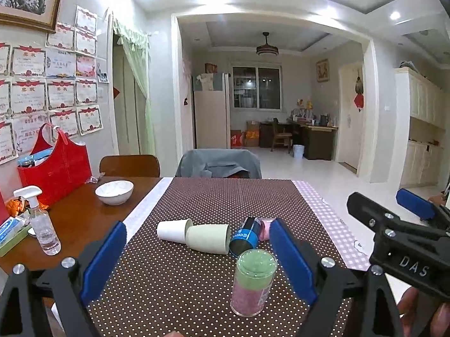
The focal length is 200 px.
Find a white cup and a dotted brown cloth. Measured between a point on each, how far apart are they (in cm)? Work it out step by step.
White cup: pixel (167, 230), depth ≈ 50.2 cm
Dotted brown cloth: pixel (162, 287), depth ≈ 36.2 cm
Difference in the image plane ≈ 9.2 cm
Depth difference = 50.2 − 36.2 = 14.0 cm
Straight-line distance = √(difference in the image plane² + depth difference²) = √(9.2² + 14.0²) = 16.8 cm
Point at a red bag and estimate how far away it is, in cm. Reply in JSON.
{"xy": [65, 170], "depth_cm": 81.0}
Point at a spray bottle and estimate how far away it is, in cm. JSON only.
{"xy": [38, 217], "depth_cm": 40.1}
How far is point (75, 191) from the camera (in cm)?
85.9
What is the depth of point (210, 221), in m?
0.61
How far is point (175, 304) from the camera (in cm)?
32.1
